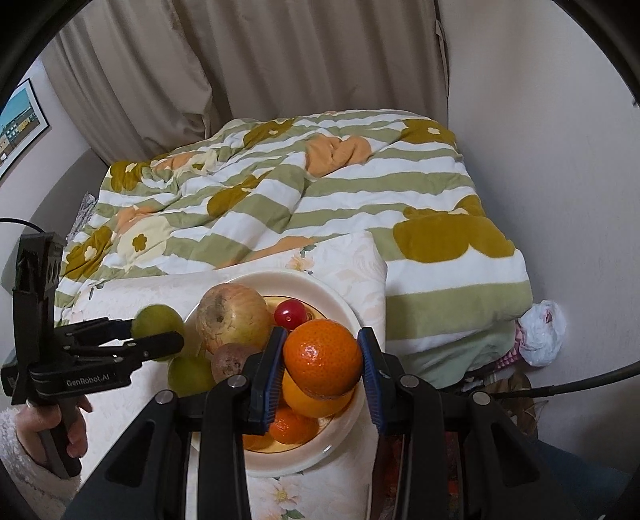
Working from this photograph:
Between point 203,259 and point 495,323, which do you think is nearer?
point 495,323

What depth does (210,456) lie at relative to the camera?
0.042m

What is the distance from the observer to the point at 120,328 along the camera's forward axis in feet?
0.574

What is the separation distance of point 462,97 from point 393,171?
556 millimetres

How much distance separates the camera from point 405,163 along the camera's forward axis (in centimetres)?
62.9

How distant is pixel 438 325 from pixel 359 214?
0.284 meters

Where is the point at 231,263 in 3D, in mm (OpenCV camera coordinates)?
(-197, -23, 518)

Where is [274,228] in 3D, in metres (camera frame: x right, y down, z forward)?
(-0.114, -0.111, 0.590)

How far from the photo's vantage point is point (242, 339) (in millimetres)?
188

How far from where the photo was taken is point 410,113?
878mm

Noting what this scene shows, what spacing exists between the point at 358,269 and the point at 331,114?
3.251ft

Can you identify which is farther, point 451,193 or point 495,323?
point 451,193

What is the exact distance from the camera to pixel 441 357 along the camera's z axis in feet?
1.390

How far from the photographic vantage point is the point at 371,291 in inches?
9.42

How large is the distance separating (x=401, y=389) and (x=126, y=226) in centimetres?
107.1

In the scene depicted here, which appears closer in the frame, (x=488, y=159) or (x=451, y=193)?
(x=451, y=193)

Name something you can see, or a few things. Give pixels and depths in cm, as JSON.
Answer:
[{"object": "mandarin", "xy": [322, 358], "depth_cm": 9.3}]

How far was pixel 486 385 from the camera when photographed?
2.051 feet
